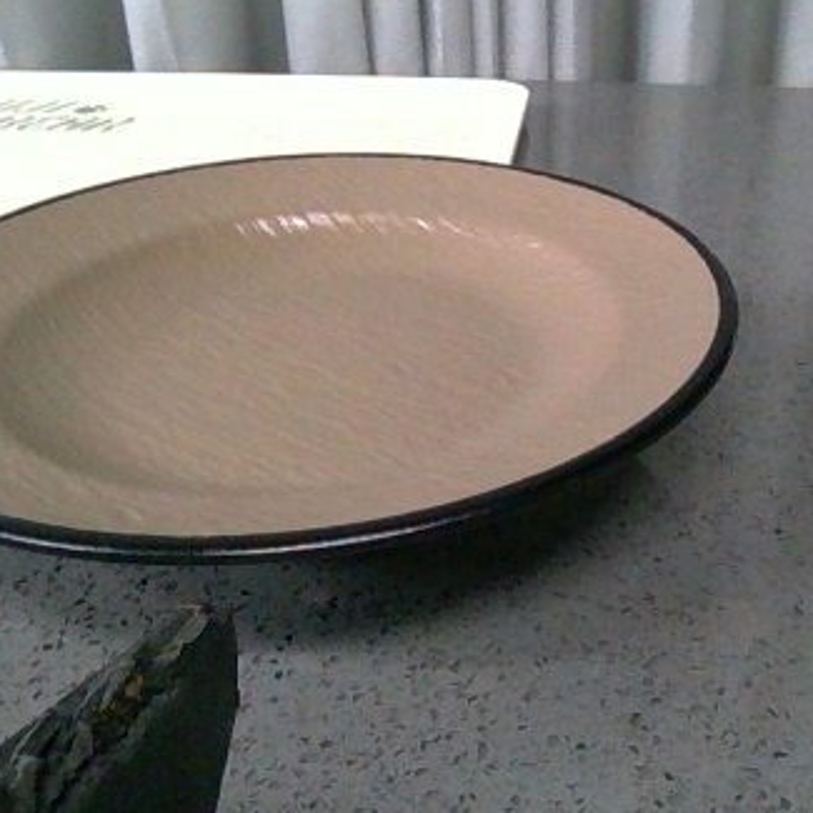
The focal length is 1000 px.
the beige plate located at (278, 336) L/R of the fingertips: left
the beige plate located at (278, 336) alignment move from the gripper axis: left: 9 cm; down: 6 cm
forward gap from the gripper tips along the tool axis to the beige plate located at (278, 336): 19 cm
